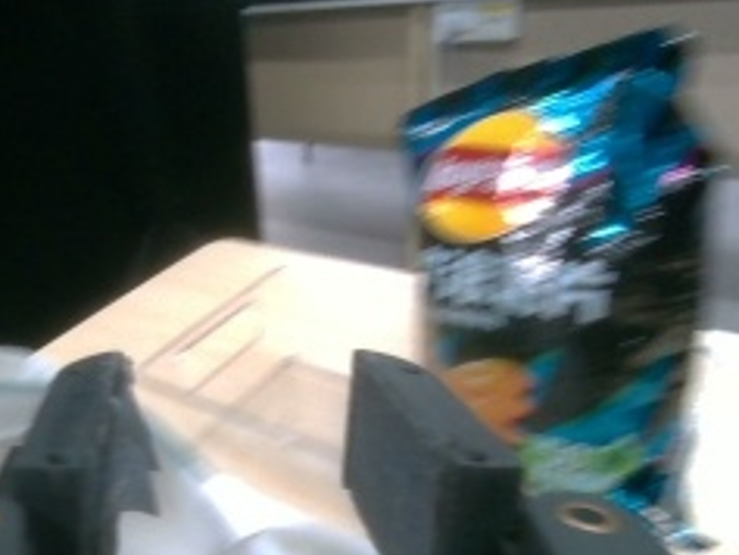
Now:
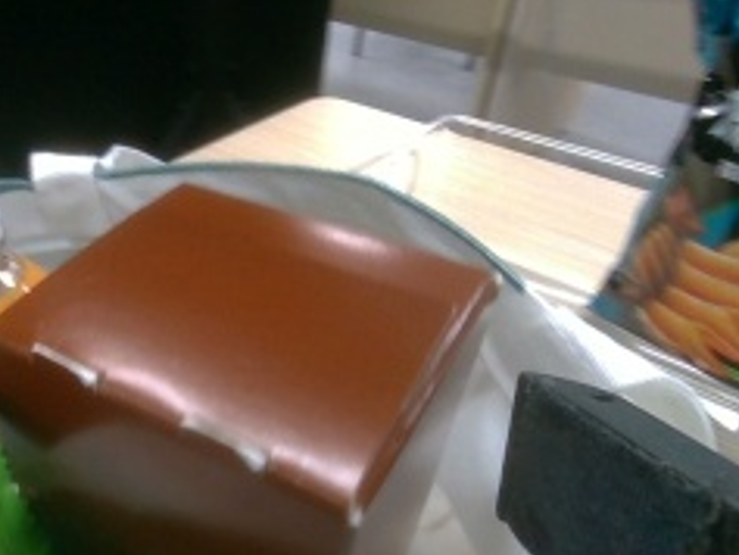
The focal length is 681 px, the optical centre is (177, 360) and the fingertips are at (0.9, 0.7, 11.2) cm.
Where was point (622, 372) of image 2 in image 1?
[249, 525]
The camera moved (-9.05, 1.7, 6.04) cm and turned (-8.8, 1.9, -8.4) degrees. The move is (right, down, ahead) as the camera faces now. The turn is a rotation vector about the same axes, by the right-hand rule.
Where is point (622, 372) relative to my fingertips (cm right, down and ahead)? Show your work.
Match in image 1: (249, 525)
Lens distortion: small
Corrected for the turn = (249, 525) rotated by (8.8, -1.9, 8.4) degrees = (208, 424)
Parallax in x = 208 - 622 = -414 px
Pixels from centre = 208 - 177 = 31 px
Depth = (focal length × move right - pixels from centre × move ahead) / parallax = (681 × (-9.05) - 31 × 6.04) / (-414) = (-6163.05 - 187.24) / (-414) = -6350.29 / (-414) = 15.3 cm
Right of the camera = (x - centre x) × depth / focal length = (622 - 177) × 15.3 / 681 = 10.0 cm
Down from the camera = (y - centre y) × depth / focal length = (372 - 360) × 15.3 / 681 = 0.3 cm
Offset = (right, down, depth) - fingertips = (10.0, 0.3, 15.3) - (0.9, 0.7, 11.2) = (9.1, -0.4, 4.1) cm
If I closed now, would that point be between the fingertips? no
